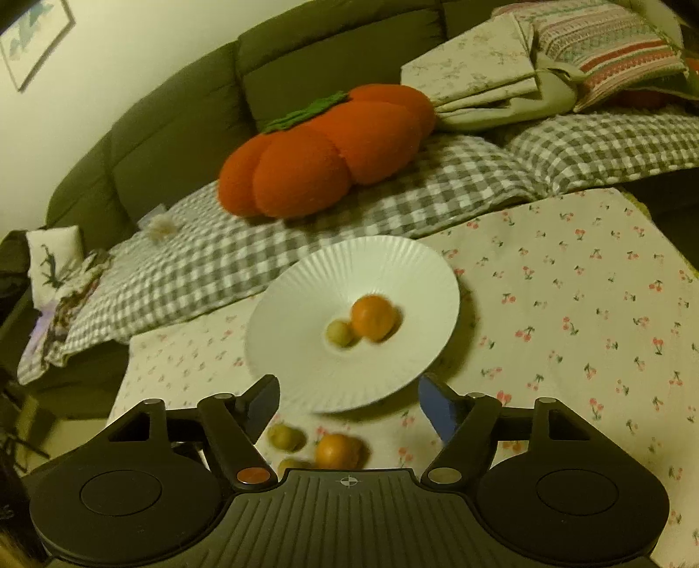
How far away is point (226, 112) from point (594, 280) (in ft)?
3.024

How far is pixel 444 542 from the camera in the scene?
39mm

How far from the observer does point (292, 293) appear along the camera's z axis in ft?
1.157

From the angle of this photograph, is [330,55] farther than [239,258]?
Yes

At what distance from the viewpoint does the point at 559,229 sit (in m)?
0.300

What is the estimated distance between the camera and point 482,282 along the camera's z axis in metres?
0.306

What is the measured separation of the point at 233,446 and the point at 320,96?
2.804 feet

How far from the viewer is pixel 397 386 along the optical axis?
225mm

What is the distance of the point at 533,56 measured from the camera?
0.377m

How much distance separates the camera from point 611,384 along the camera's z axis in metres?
0.182

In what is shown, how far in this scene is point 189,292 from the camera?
45.0 cm

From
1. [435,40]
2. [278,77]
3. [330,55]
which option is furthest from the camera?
[278,77]

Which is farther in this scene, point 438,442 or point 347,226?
point 347,226

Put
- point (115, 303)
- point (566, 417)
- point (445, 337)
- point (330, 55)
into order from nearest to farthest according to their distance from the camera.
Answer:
point (566, 417), point (445, 337), point (115, 303), point (330, 55)

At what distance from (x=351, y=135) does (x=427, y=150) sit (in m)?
0.151

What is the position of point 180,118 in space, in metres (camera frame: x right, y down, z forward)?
(-0.504, -0.546, 0.759)

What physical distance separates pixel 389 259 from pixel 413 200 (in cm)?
10.0

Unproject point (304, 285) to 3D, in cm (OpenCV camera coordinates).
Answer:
(-5.1, -1.8, 35.8)

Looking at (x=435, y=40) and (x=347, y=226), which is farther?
(x=435, y=40)

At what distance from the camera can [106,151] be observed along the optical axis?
2.771ft

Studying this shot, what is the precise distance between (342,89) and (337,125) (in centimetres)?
45.7

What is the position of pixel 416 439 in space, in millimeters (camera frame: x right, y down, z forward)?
(49, 102, 224)

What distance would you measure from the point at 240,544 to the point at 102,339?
680 millimetres
